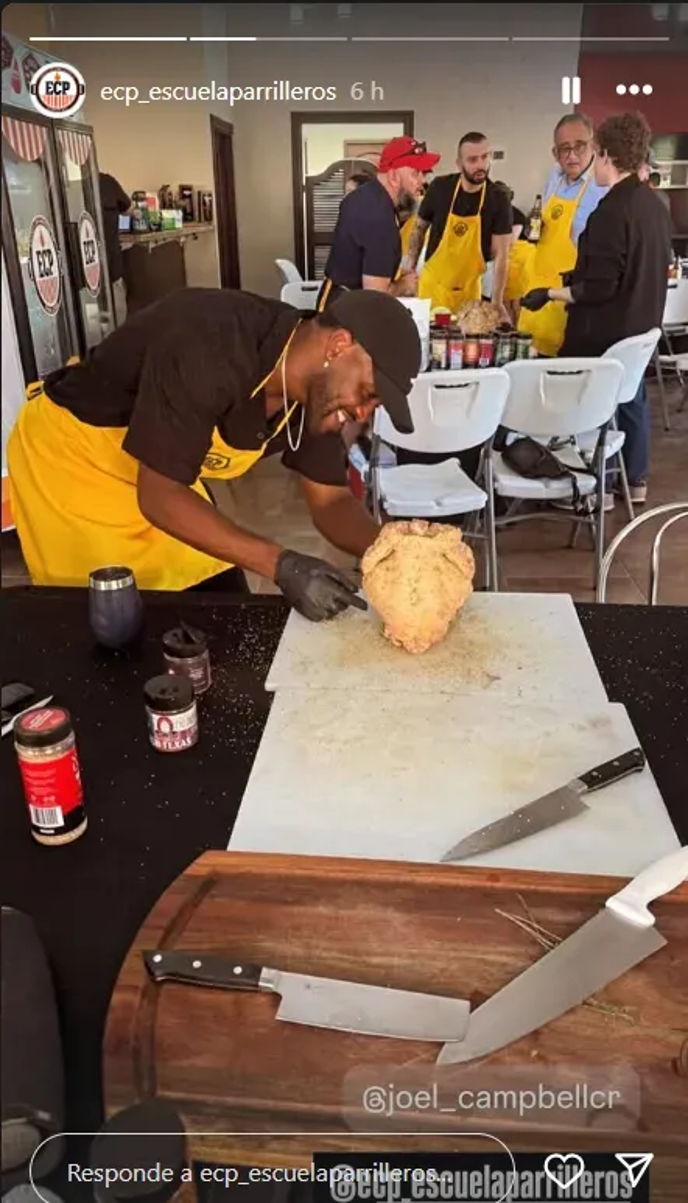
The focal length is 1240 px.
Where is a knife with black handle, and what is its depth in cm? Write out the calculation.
Location: (321, 996)
Edges: (143, 959), (467, 1024)
Apparent span = √((467 - 143)² + (1024 - 959)²) = 330 px
True span ≈ 33.1 cm
Depth = focal length · true span / apparent span = 1240 · 33.1 / 330 = 124.4 cm
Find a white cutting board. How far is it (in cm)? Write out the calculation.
Location: (444, 780)
Edges: (254, 768), (659, 796)
Apparent span = √((659 - 254)² + (796 - 768)²) = 406 px
True span ≈ 51.6 cm
Depth = focal length · true span / apparent span = 1240 · 51.6 / 406 = 157.6 cm
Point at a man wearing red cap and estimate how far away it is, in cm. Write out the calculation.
Location: (377, 224)
Edges: (322, 307), (413, 139)
Apparent span = √((413 - 322)² + (307 - 139)²) = 191 px
True span ≈ 67.1 cm
Depth = focal length · true span / apparent span = 1240 · 67.1 / 191 = 435.6 cm
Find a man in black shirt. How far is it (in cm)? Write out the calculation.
Location: (201, 431)
Edges: (17, 519), (419, 350)
Apparent span = √((419 - 17)² + (519 - 350)²) = 436 px
True span ≈ 72.0 cm
Depth = focal length · true span / apparent span = 1240 · 72.0 / 436 = 204.8 cm
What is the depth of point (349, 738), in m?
1.651
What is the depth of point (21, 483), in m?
2.312
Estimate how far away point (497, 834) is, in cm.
146.2
